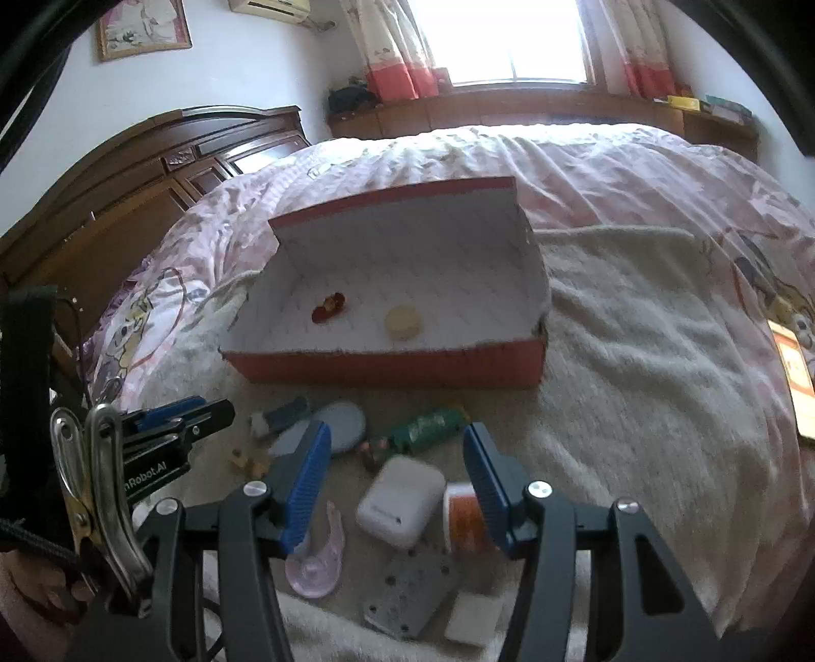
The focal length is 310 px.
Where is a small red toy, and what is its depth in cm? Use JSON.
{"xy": [332, 306], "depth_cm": 30.4}
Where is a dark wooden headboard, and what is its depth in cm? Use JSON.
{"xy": [182, 157], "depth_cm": 90.9}
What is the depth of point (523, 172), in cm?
40.1
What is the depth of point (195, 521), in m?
0.063
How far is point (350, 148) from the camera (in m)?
1.100
